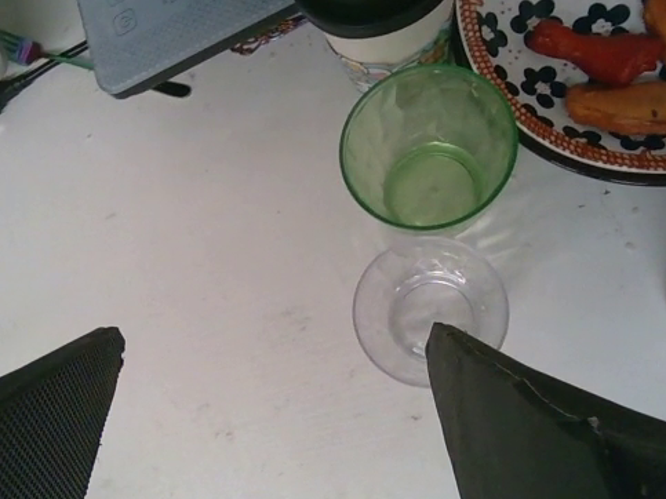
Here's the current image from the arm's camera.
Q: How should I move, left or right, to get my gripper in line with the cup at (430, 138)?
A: Right, no doubt.
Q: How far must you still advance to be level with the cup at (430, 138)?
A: 20 centimetres forward.
